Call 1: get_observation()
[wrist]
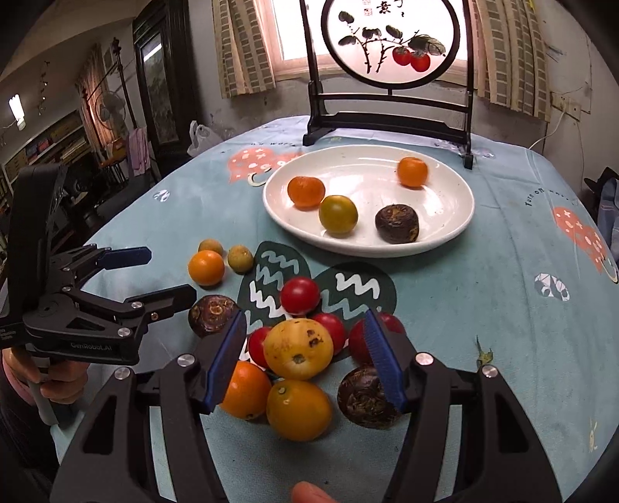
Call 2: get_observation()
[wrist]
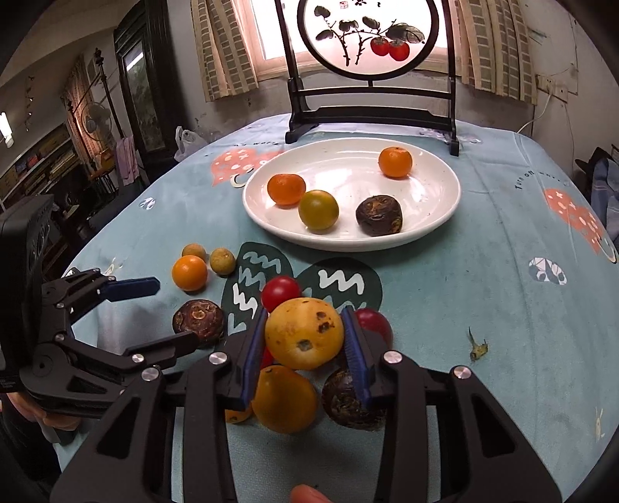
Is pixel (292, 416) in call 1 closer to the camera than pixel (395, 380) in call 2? nope
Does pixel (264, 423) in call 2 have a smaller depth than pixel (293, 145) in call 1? yep
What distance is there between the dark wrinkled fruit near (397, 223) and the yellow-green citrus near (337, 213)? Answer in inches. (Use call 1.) 2
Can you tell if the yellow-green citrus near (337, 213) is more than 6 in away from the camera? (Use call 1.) yep
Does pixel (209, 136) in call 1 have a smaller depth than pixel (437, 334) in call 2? nope
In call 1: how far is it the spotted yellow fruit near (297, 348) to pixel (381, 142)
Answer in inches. 19
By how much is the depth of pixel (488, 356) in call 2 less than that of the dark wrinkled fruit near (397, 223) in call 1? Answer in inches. 3
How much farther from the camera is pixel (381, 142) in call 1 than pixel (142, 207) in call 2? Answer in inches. 3
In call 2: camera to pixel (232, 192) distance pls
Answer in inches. 13
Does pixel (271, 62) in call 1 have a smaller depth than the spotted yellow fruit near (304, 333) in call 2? nope
